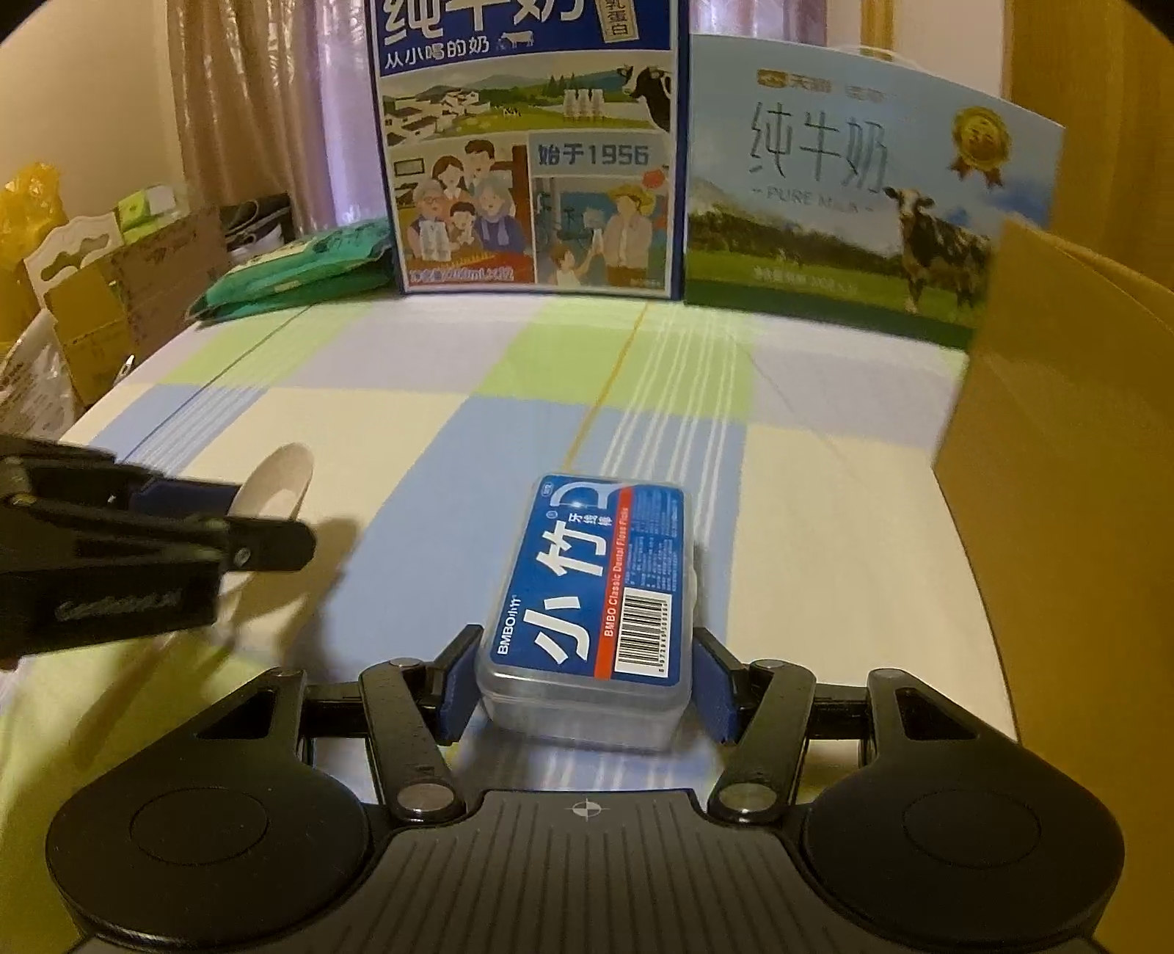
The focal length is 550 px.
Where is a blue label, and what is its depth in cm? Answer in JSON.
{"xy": [598, 587], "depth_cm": 13.3}
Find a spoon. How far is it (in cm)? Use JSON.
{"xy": [275, 477], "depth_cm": 18.3}
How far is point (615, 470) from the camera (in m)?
0.237
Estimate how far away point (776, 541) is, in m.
0.204
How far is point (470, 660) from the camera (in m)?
0.118
